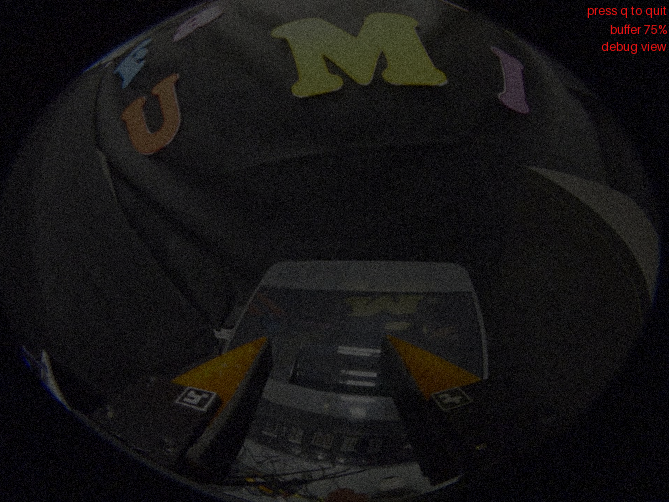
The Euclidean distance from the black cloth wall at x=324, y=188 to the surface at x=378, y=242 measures 10 inches.
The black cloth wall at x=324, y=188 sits 23 inches from the camera.
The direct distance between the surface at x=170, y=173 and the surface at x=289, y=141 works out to 18 inches.
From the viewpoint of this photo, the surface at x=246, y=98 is 16 inches away.
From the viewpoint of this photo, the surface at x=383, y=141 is 18 inches away.
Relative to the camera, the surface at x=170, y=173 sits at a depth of 22 inches.
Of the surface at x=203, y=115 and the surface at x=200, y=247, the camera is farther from the surface at x=200, y=247.
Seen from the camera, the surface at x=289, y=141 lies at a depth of 19 inches.
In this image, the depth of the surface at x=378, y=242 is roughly 26 inches.
